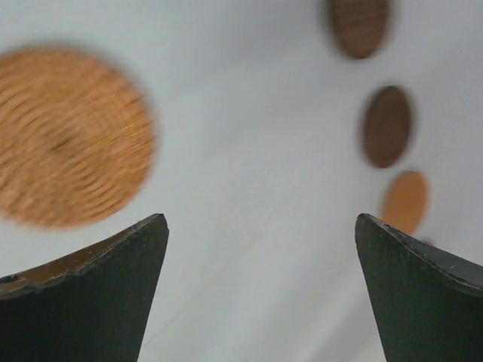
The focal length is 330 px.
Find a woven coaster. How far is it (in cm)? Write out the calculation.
Location: (48, 136)
Edge pixels: (45, 47), (51, 228)
Size in the image = sqrt((51 - 45)^2 + (228 - 47)^2) = 181 px
Real size ≈ 10.9 cm
Depth = focal length * real size / size in the image = 330 * 10.9 / 181 = 19.9 cm
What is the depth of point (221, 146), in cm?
25.7
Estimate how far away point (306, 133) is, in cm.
30.2
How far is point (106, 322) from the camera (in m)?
0.093
